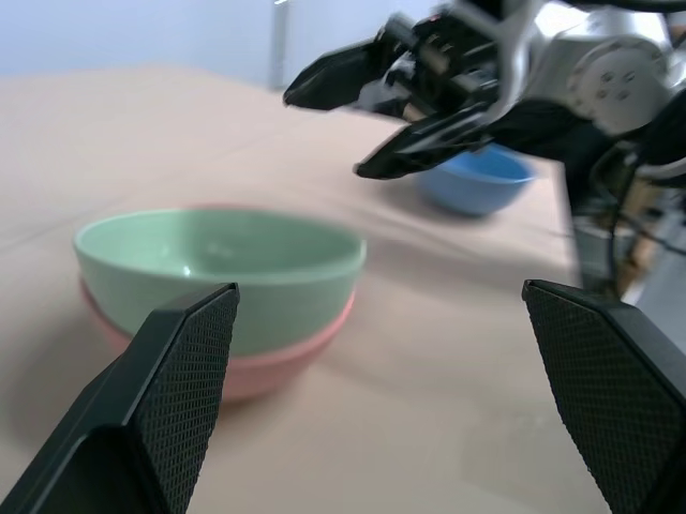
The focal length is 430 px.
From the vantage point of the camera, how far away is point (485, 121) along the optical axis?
22.5 cm

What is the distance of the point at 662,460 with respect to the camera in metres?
0.06

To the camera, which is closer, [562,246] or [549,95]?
[549,95]

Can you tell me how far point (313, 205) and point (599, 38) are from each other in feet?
0.89

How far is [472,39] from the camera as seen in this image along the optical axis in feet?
0.75

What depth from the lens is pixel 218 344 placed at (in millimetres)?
89

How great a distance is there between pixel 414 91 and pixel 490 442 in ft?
0.67

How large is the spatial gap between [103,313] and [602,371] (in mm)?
184

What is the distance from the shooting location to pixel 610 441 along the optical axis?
0.07 meters

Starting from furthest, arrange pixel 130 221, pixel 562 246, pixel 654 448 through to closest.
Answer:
pixel 562 246
pixel 130 221
pixel 654 448

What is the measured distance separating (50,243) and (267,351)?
239mm

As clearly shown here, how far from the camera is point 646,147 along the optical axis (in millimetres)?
278

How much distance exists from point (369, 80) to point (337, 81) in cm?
2.2

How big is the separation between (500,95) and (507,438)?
0.619 ft

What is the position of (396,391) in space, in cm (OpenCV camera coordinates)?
(3.1, 7.7, 24.4)

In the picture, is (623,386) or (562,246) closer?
(623,386)

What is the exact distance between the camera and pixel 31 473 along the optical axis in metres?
0.05

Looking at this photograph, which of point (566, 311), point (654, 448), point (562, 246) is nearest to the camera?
point (654, 448)

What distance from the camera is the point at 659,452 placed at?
0.06m

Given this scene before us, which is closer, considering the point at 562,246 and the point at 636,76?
the point at 636,76

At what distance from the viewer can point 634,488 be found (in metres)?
0.07

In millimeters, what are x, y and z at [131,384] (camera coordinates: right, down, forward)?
(-30, 18, 60)

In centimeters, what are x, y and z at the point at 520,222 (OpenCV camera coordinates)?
(19.9, -4.1, 47.4)
